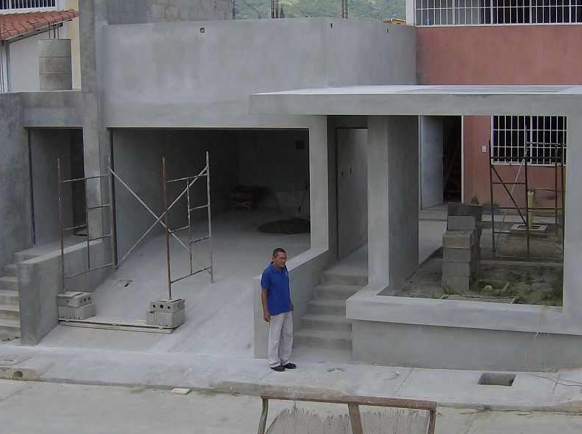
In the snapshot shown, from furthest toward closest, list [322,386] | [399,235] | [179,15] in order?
[179,15] > [399,235] > [322,386]

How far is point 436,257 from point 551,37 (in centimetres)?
551

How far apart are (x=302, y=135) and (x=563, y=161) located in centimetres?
496

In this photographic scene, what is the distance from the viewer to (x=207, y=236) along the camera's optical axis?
17.1 metres

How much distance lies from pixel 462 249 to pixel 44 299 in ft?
20.4

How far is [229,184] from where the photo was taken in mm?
19453

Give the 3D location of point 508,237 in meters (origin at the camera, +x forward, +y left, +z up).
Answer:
(15.68, -3.47, -0.32)

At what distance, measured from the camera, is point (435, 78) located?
18.7m

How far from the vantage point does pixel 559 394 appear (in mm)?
10558

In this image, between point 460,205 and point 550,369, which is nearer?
point 550,369

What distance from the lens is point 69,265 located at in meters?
15.1

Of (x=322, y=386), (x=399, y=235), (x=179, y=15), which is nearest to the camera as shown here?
(x=322, y=386)

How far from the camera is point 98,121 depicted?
15.8 meters

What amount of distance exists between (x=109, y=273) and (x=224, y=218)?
316 centimetres

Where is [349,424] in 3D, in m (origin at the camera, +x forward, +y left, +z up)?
(7.51, -0.45, -1.58)

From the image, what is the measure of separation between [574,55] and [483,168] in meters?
2.63

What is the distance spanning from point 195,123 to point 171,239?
8.35ft

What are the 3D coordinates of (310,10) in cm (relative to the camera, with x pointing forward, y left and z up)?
(5776, -118, 1222)

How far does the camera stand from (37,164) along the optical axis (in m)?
17.0

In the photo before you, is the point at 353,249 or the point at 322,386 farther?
the point at 353,249

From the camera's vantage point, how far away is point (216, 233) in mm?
17449

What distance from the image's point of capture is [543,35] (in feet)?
59.6

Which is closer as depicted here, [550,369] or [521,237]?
[550,369]
